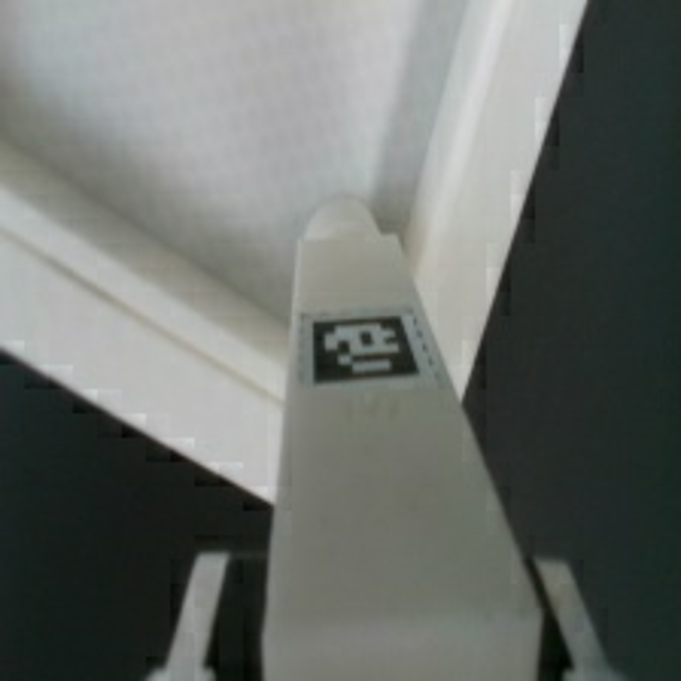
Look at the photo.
Camera-to-pixel (208,186) range? Estimated at 17.3 cm.
From this vantage point, how far off is pixel (278,421)? Its depth is about 16.5 cm.
Pick the nearer of pixel (156,120) and pixel (636,521). Pixel (156,120) is nearer the lens.
